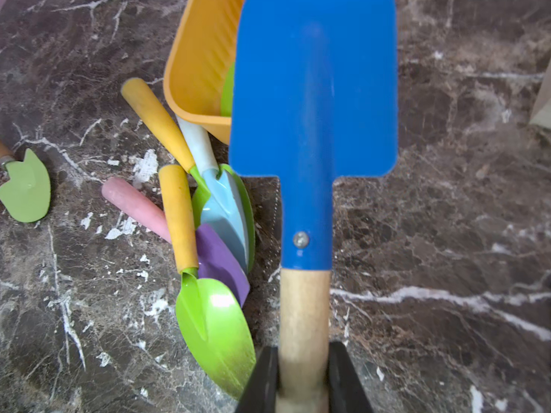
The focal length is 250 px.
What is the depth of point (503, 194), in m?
0.191
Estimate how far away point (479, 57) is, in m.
0.220
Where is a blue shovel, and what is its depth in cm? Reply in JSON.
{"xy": [314, 92], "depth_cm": 9.1}
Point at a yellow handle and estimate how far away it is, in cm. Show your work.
Pixel: (138, 95)
Edge pixels: (126, 80), (194, 164)
Size in pixels = sqrt((194 - 126)^2 + (164 - 80)^2) = 108 px
Real size ≈ 9.9 cm
Depth = focal length * real size / size in pixels = 250 * 9.9 / 108 = 22.9 cm
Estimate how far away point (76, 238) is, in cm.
29.0
